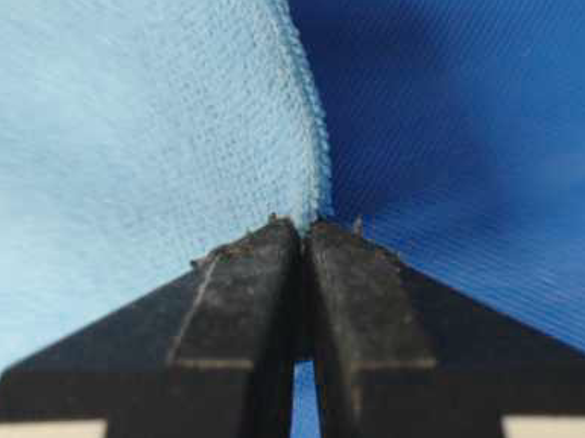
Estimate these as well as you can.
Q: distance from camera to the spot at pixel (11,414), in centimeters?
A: The camera is 8.2 centimeters from the spot at pixel (11,414).
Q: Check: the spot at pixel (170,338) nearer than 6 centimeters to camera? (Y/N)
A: N
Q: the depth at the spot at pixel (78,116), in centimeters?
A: 19.7 centimeters from the camera.
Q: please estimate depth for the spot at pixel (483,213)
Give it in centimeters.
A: Around 19.7 centimeters.
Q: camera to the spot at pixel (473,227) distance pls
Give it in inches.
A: It's 7.8 inches away.
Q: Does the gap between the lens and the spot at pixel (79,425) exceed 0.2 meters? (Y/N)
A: N
